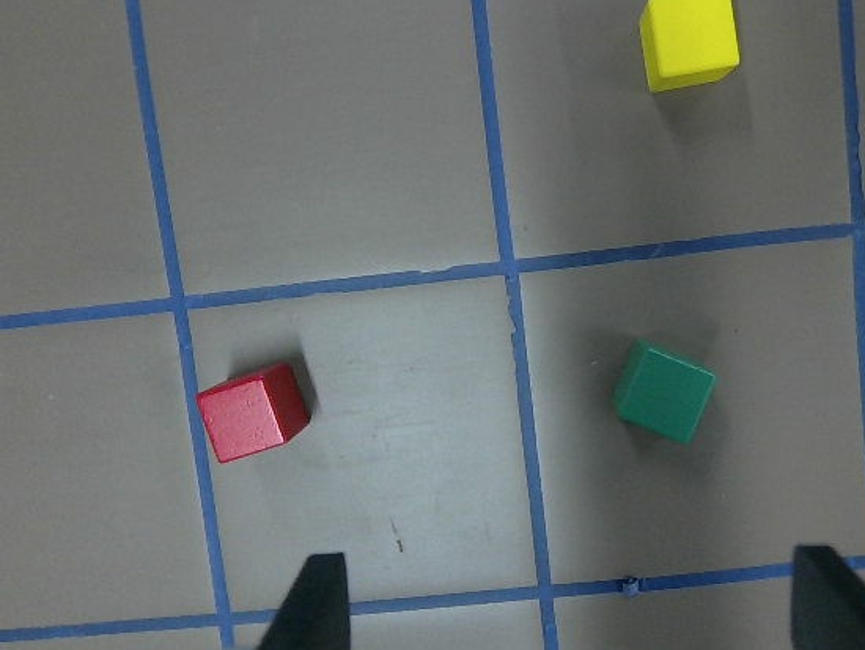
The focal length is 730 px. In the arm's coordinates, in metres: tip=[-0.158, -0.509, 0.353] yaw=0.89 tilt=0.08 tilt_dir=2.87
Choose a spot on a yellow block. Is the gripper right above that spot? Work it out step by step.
Yellow block: at (686, 25)
Where the gripper would land: (544, 362)
Error right in the picture ≈ 0.090 m
Error up in the picture ≈ 0.212 m
Picture right, in the arm's axes = (cos(yaw), sin(yaw)) = (cos(0.89), sin(0.89)) = (0.629, 0.777)
Picture up, in the arm's axes = (-sin(yaw), cos(yaw)) = (-0.777, 0.629)
Move = error right × picture right + error up × picture up = 0.090 × (0.629, 0.777) + 0.212 × (-0.777, 0.629) = (-0.108, 0.203) m
New position = tip + move = (-0.158, -0.509) + (-0.108, 0.203) = (-0.266, -0.306) m
Distance to move = √((-0.108)² + 0.203²) = 0.230 m
Lined up (within 0.02 m)? 0.230 ≥ 0.02, so no
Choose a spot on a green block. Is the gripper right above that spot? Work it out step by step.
Green block: at (662, 394)
Where the gripper would land: (544, 362)
Error right in the picture ≈ 0.074 m
Error up in the picture ≈ -0.015 m
Picture right, in the arm's axes = (cos(yaw), sin(yaw)) = (cos(0.89), sin(0.89)) = (0.629, 0.777)
Picture up, in the arm's axes = (-sin(yaw), cos(yaw)) = (-0.777, 0.629)
Move = error right × picture right + error up × picture up = 0.074 × (0.629, 0.777) + (-0.015) × (-0.777, 0.629) = (0.058, 0.048) m
New position = tip + move = (-0.158, -0.509) + (0.058, 0.048) = (-0.100, -0.461) m
Distance to move = √(0.058² + 0.048²) = 0.075 m
Lined up (within 0.02 m)? 0.075 ≥ 0.02, so no
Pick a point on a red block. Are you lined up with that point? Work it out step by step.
Red block: at (253, 414)
Where the gripper would land: (544, 362)
Error right in the picture ≈ -0.192 m
Error up in the picture ≈ -0.024 m
Picture right, in the arm's axes = (cos(yaw), sin(yaw)) = (cos(0.89), sin(0.89)) = (0.629, 0.777)
Picture up, in the arm's axes = (-sin(yaw), cos(yaw)) = (-0.777, 0.629)
Move = error right × picture right + error up × picture up = -0.192 × (0.629, 0.777) + (-0.024) × (-0.777, 0.629) = (-0.102, -0.164) m
New position = tip + move = (-0.158, -0.509) + (-0.102, -0.164) = (-0.260, -0.673) m
Distance to move = √((-0.102)² + (-0.164)²) = 0.193 m
Lined up (within 0.02 m)? 0.193 ≥ 0.02, so no
